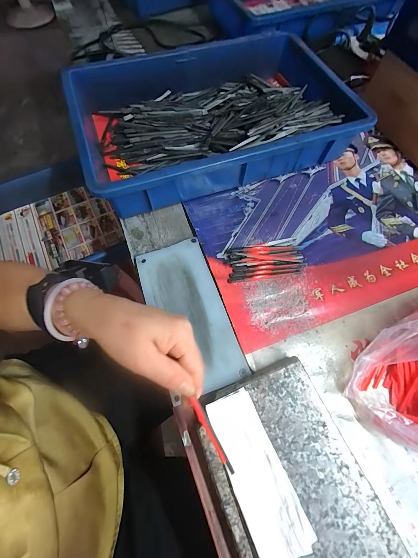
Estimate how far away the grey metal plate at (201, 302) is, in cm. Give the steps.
Opposite edges: (162, 248), (219, 388)
Real size ≈ 19.5 cm
Apparent size = √((219 − 162)² + (388 − 248)²) = 151 px
Focal length ≈ 240 px
Distance from the camera = focal length × real size / apparent size = 240 × 19.5 / 151 = 31.0 cm
